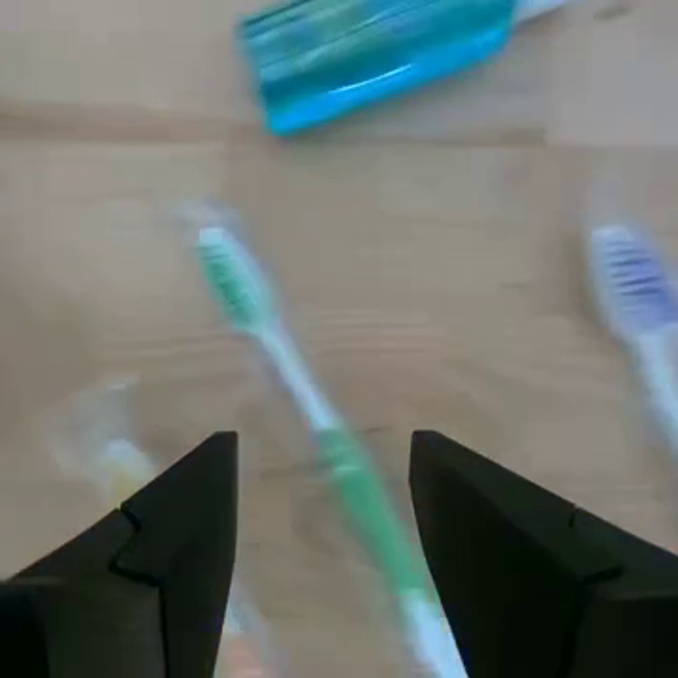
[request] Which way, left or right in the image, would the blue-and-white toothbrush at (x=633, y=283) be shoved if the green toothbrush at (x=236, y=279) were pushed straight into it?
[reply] Right.
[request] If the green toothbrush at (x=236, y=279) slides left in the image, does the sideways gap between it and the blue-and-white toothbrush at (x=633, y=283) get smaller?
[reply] No.
